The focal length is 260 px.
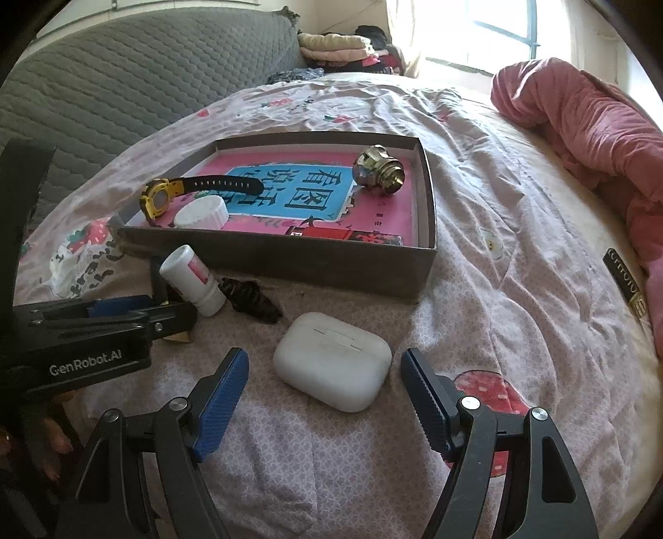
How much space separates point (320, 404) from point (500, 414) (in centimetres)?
8.4

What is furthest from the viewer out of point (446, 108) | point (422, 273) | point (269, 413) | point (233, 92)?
point (233, 92)

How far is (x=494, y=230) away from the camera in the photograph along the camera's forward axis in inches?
7.50

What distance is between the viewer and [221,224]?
202mm

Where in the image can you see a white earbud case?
[332,361]

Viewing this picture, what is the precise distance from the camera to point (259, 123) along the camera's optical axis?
16.69 inches

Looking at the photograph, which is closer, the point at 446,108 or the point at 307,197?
the point at 307,197

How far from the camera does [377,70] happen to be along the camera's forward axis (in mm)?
1313

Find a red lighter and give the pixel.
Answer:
(352, 236)

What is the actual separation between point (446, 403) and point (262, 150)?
0.367 metres

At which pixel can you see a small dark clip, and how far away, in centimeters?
(251,301), 15.3 centimeters

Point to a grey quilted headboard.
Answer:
(124, 83)

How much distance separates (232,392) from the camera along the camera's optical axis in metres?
0.092

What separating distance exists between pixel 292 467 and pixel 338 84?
95.6cm

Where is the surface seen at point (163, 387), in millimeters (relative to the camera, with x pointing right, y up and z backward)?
(-98, -62, -122)

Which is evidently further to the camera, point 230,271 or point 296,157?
point 296,157

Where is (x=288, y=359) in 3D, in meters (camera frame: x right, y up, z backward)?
(-0.020, -0.038, -0.125)

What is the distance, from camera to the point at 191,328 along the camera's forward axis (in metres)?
0.148

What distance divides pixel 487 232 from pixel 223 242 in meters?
0.213

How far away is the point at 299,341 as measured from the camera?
12.9 cm

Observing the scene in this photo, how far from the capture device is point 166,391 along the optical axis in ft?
0.395

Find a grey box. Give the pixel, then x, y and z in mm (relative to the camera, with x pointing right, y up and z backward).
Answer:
[315,265], at (-7, 11, -152)

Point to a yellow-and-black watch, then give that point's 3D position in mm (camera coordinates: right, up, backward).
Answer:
[166,195], at (-177, 98, -229)
